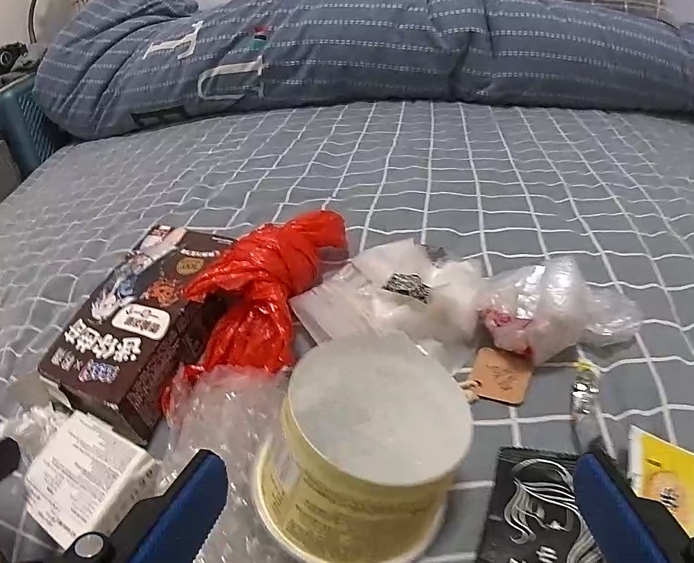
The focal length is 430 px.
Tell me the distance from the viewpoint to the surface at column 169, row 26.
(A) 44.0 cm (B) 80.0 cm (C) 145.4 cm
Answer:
B
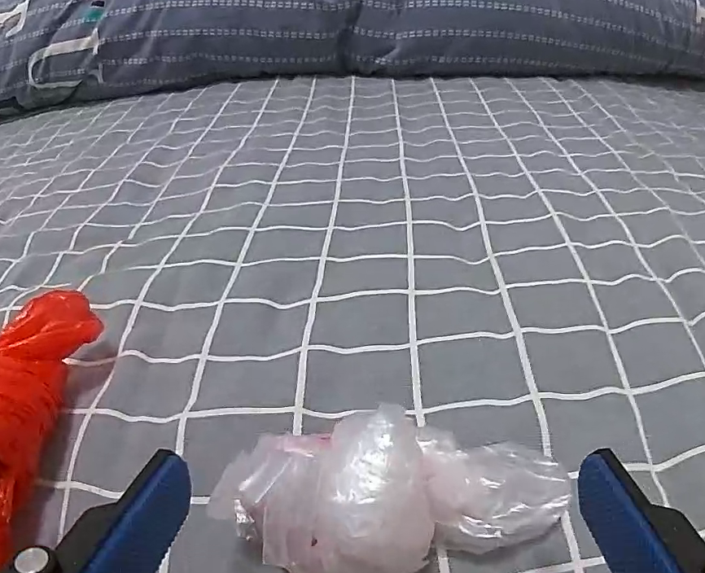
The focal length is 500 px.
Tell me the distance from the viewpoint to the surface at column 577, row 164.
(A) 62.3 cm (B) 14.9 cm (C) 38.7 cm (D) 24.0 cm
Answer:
C
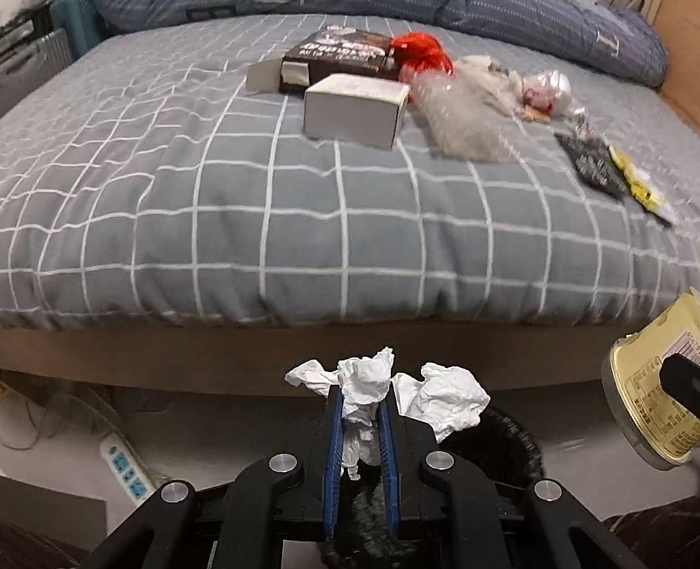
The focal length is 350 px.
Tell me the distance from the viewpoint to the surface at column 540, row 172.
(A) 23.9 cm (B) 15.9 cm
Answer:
A
